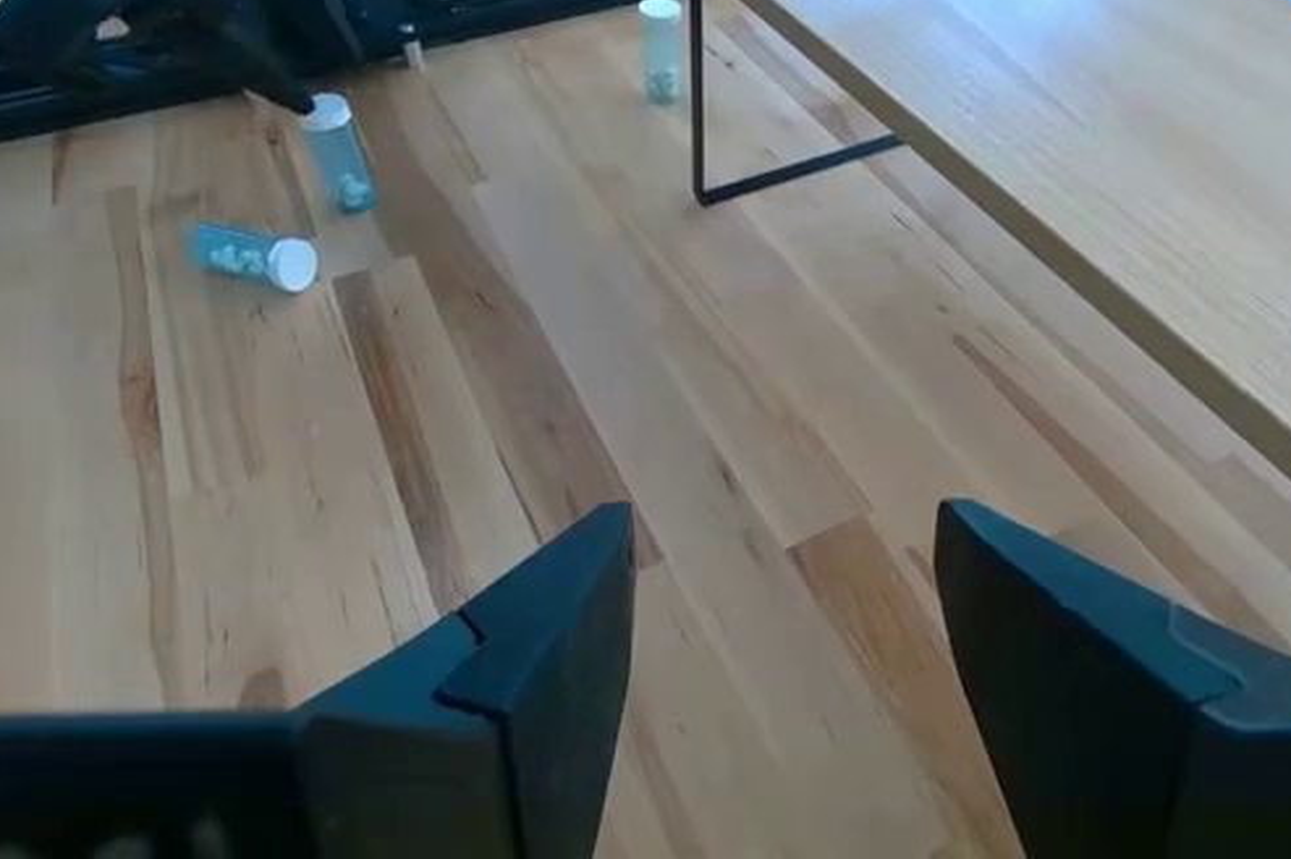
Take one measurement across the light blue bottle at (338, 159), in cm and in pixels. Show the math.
Physical size ≈ 6.6 cm
Edges: (318, 94), (356, 214)
Size in the image = √((356 − 318)² + (214 − 94)²) = 126 px
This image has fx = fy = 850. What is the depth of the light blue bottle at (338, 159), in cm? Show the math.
Depth = focal length × physical size / size in the image = 850 × 6.6 / 126 = 44.5 cm
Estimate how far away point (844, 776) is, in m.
0.287
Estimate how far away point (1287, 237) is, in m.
0.249
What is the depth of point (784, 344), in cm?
42.1
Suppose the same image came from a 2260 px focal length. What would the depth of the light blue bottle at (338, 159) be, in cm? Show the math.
Depth = focal length × physical size / size in the image = 2260 × 6.6 / 126 = 118.4 cm
